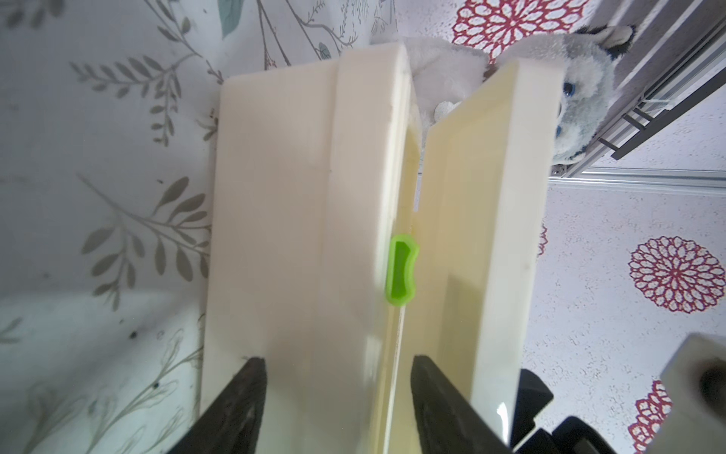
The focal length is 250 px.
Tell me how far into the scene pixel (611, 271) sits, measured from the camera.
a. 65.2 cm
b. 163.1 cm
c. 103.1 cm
a.
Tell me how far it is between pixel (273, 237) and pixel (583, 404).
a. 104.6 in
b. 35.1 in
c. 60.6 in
b.
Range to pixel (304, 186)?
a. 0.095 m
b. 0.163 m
a.
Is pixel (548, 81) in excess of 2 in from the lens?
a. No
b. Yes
b.
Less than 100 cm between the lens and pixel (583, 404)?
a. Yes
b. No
a.
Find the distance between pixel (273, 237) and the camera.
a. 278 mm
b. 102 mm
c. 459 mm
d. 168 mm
b.
